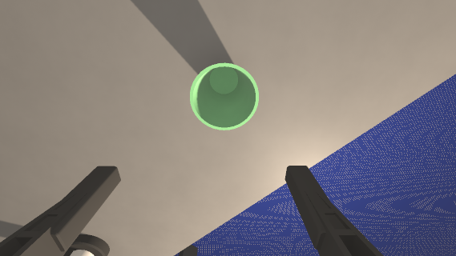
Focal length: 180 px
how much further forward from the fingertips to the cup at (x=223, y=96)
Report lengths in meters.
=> 0.176 m
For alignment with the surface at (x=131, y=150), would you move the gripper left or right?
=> Left
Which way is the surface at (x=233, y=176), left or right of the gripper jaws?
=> Right
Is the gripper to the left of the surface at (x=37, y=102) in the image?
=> No
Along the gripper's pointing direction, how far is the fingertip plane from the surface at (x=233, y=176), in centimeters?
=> 19.3 cm
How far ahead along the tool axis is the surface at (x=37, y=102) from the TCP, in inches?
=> 7.2 in
